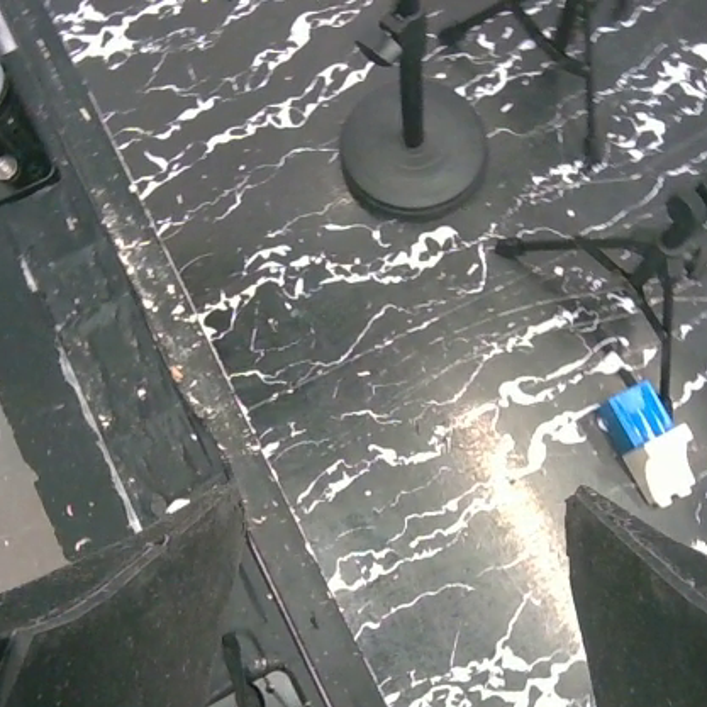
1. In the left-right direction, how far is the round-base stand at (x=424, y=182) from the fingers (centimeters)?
right by 1.4 cm
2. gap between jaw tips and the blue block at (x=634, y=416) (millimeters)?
334 mm
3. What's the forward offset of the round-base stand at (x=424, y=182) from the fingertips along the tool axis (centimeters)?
38.0 cm
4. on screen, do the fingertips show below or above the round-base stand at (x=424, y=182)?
below
